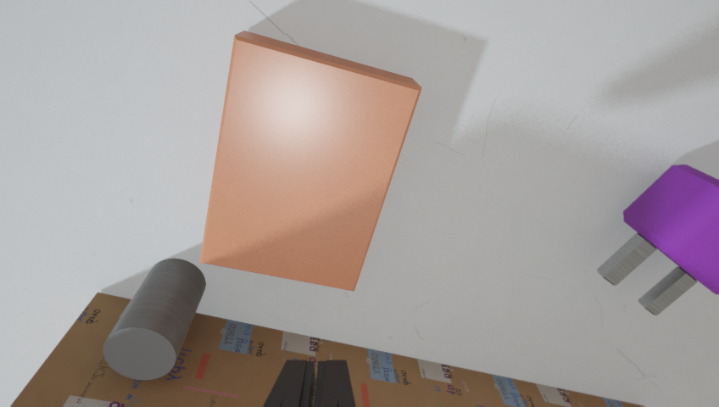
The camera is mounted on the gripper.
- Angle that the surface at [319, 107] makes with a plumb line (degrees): 90
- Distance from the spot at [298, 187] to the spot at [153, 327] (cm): 5.2
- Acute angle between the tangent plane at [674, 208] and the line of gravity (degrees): 1
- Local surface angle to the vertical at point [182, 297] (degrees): 0
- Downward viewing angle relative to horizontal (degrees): 64
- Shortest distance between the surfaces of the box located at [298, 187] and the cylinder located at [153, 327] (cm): 1.2
